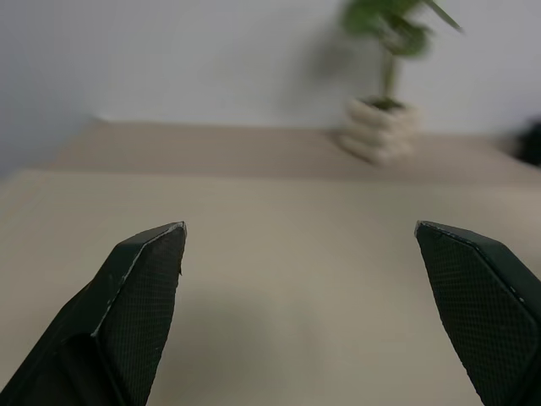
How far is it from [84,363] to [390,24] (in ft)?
1.70

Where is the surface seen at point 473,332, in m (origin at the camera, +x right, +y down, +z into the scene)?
(0.046, 0.029, 0.074)

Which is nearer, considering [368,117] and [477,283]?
[477,283]

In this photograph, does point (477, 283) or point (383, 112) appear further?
point (383, 112)

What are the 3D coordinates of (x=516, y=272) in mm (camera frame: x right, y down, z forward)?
(50, 14, 67)

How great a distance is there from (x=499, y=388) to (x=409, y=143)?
49.8 centimetres

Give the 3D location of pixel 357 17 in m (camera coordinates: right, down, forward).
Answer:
(0.108, -0.229, 0.409)

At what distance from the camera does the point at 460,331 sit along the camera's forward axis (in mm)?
80

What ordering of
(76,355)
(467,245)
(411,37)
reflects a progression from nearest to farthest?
(76,355) < (467,245) < (411,37)

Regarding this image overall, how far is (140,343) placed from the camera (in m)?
0.07

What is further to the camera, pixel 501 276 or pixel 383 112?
pixel 383 112

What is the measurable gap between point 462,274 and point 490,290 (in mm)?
10

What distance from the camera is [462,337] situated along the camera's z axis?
7.8 centimetres

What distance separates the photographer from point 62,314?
0.06m

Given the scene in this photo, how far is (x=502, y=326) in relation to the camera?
65 millimetres

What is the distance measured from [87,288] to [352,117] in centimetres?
49.3

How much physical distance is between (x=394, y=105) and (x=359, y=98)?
3.43 inches

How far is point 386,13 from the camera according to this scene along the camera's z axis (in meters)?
0.45

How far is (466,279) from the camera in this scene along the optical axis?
7.7 cm

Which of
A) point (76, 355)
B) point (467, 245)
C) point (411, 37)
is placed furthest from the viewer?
point (411, 37)

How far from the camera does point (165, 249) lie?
0.09 m

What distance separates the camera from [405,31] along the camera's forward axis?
453mm

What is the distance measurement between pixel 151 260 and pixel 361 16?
1.415 ft
